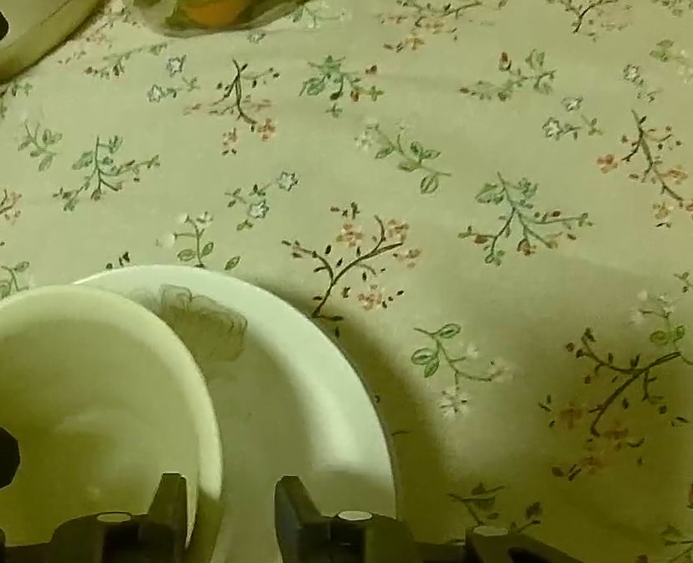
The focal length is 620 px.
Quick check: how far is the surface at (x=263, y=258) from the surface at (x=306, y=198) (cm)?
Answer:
3.4 centimeters
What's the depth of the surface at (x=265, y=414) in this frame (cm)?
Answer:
18.0 centimeters
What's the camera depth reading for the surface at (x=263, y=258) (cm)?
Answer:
26.2 centimeters
